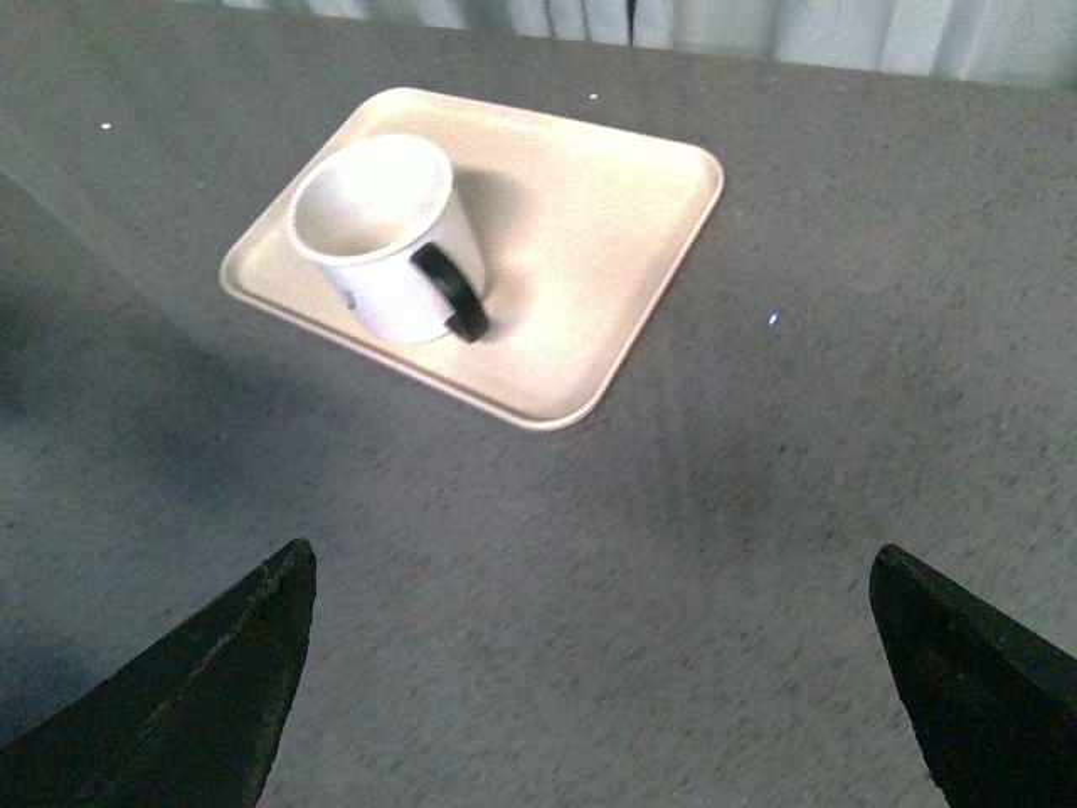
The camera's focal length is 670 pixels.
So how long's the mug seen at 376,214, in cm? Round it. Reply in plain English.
At its longest, the mug seen at 376,214 measures roughly 12 cm.

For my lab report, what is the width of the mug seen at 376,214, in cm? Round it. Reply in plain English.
Edge to edge, the mug seen at 376,214 spans 8 cm.

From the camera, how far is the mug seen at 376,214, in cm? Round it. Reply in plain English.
The mug seen at 376,214 appears at a camera distance of 40 cm.

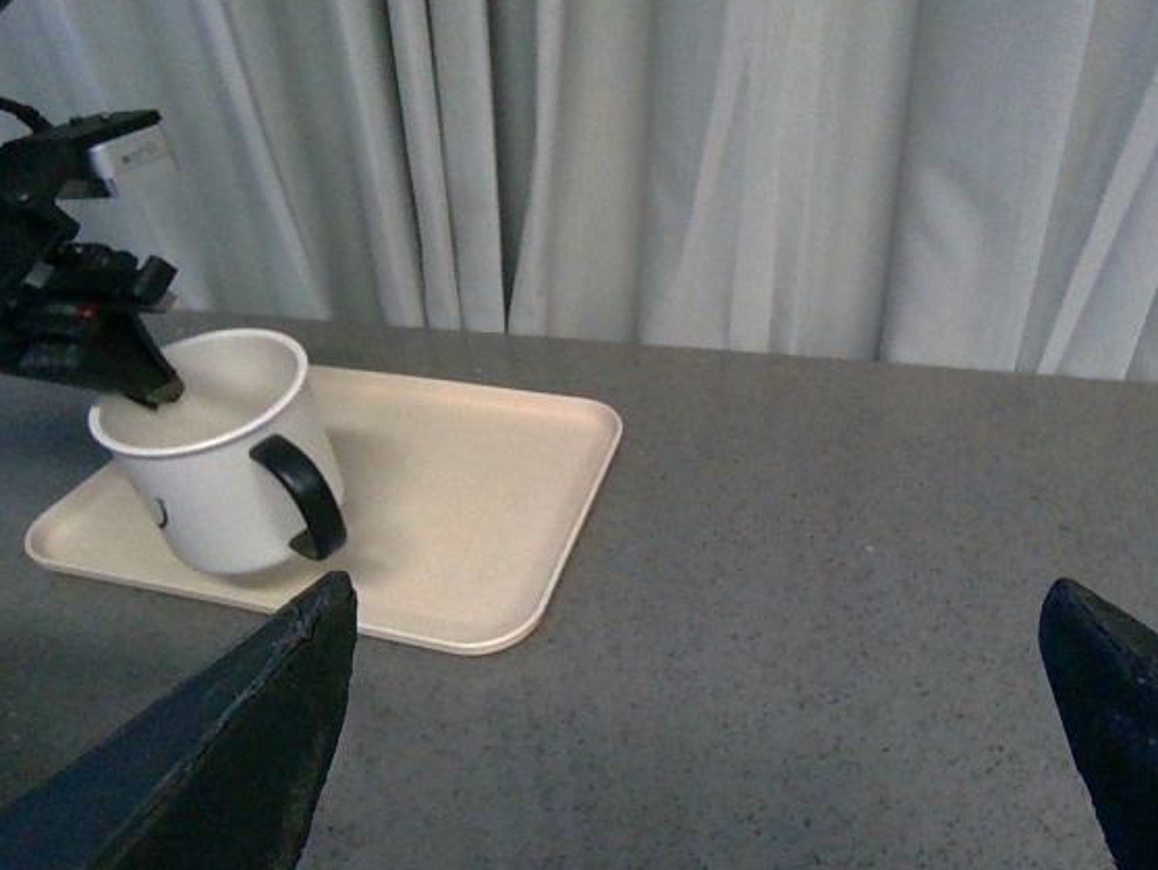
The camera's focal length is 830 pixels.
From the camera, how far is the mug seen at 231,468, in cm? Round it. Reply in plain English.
The mug seen at 231,468 appears at a camera distance of 38 cm.

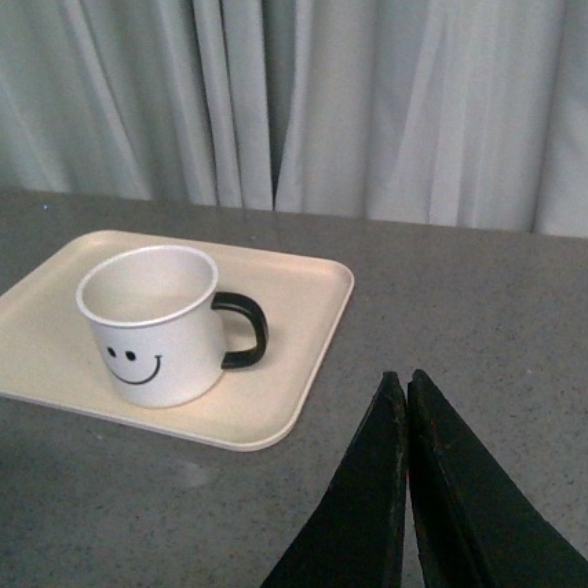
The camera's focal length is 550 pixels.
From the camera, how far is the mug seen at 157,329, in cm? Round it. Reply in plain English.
The mug seen at 157,329 appears at a camera distance of 35 cm.

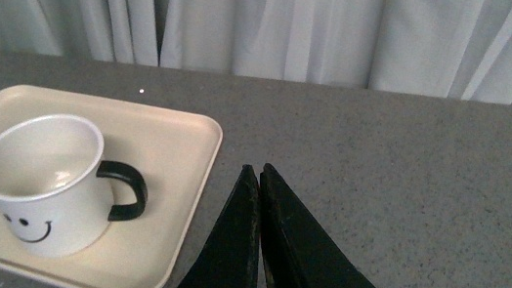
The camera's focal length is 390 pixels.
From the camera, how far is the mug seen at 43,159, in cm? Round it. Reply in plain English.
The mug seen at 43,159 appears at a camera distance of 36 cm.

